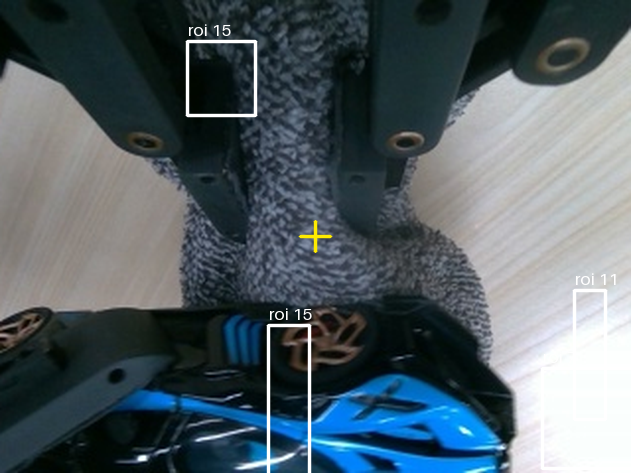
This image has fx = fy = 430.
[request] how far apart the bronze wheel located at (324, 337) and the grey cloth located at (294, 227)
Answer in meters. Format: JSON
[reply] {"estimate_m": 0.021}
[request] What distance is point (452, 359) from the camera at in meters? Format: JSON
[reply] {"estimate_m": 0.083}
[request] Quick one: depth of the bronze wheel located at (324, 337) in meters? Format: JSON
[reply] {"estimate_m": 0.078}
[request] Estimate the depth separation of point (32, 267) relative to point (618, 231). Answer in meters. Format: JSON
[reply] {"estimate_m": 0.075}
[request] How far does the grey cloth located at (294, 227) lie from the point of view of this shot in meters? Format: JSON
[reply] {"estimate_m": 0.074}
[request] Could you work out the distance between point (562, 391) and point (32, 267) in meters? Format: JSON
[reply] {"estimate_m": 0.283}
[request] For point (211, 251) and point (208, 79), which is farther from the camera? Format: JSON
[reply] {"estimate": "point (211, 251)"}
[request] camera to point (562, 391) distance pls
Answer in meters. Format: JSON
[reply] {"estimate_m": 0.208}
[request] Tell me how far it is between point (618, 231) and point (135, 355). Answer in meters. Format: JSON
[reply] {"estimate_m": 0.173}
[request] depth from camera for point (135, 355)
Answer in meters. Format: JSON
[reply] {"estimate_m": 0.084}
